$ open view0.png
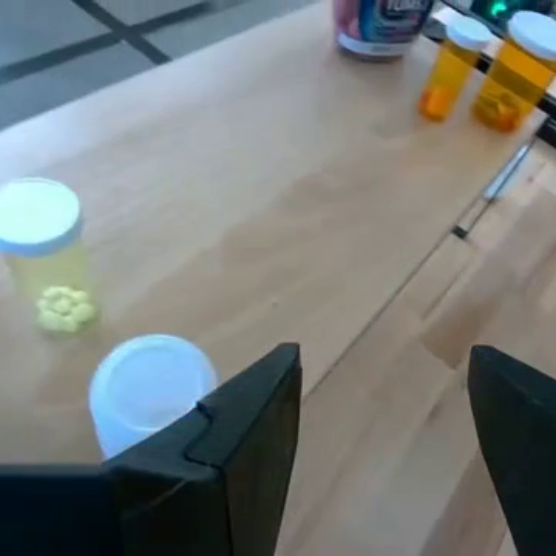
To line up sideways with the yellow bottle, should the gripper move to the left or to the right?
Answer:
right
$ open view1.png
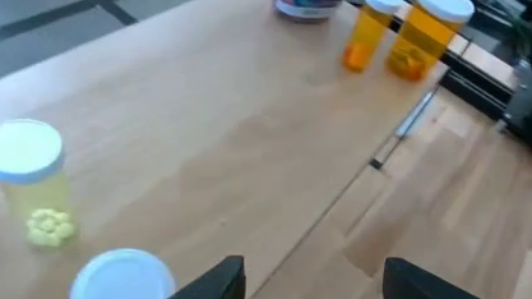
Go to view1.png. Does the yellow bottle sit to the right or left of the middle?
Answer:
right
